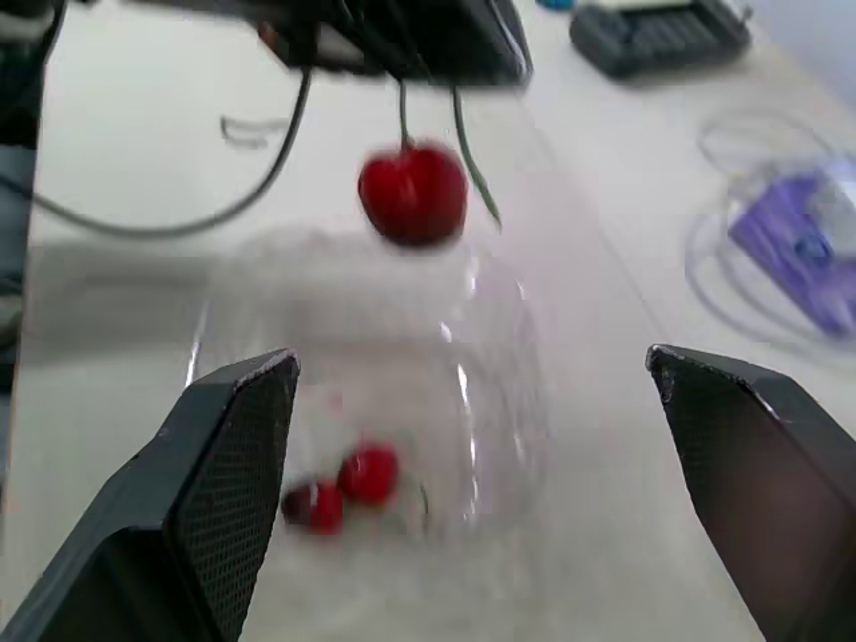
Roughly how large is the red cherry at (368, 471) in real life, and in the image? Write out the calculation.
Real size ≈ 2.9 cm
Edges: (368, 444), (368, 503)
Size in pixels = 503 - 444 = 59 px
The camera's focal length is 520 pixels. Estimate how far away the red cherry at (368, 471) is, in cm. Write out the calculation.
Distance from the camera = focal length · real size / size in pixels = 520 · 2.9 / 59 = 25.6 cm
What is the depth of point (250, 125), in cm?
40.6
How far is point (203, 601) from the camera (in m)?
0.060
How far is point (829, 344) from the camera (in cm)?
37.3
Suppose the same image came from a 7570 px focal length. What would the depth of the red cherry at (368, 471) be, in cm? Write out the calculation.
Distance from the camera = focal length · real size / size in pixels = 7570 · 2.9 / 59 = 372.1 cm
